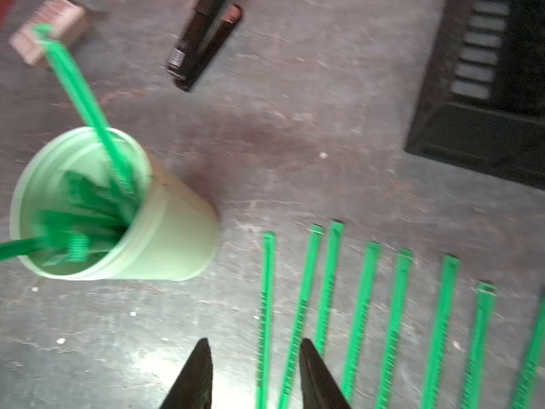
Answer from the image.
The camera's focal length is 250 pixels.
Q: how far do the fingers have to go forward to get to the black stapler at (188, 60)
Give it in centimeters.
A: Something like 34 cm.
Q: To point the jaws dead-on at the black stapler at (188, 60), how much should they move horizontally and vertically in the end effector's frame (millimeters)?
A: Move 98 mm to the left and 113 mm up.
